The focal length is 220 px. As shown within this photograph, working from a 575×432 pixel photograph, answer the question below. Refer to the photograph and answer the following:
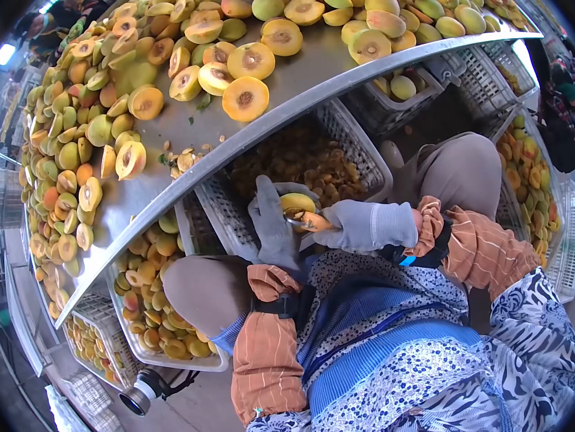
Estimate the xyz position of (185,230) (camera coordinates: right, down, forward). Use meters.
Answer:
(-0.227, 0.031, 0.454)

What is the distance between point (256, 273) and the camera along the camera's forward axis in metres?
0.270

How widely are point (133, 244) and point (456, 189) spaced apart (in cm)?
69.5

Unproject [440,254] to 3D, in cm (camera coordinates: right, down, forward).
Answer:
(18.1, 4.4, 21.2)

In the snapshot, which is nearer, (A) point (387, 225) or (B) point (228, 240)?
(A) point (387, 225)

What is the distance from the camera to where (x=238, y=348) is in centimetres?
25.2

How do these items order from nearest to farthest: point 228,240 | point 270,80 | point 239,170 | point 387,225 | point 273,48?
1. point 387,225
2. point 273,48
3. point 270,80
4. point 228,240
5. point 239,170

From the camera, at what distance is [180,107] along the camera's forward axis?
0.307m

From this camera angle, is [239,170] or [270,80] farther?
[239,170]

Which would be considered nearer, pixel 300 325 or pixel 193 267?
pixel 193 267

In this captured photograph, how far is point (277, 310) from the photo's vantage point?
27.7 cm

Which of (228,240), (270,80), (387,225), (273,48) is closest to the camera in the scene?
(387,225)

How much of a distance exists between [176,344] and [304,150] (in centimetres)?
62.6

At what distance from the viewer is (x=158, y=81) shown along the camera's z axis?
0.995 feet

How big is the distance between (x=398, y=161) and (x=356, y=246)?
455 millimetres

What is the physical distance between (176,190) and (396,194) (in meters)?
0.527

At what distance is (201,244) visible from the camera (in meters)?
0.533

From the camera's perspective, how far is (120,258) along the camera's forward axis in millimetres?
473

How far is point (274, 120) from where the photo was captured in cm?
23.5

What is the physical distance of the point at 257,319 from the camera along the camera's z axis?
27.0cm

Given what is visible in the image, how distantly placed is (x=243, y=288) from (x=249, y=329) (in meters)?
0.069

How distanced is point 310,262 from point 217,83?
364 mm

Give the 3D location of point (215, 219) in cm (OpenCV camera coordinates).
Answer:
(-14.5, 0.7, 43.2)
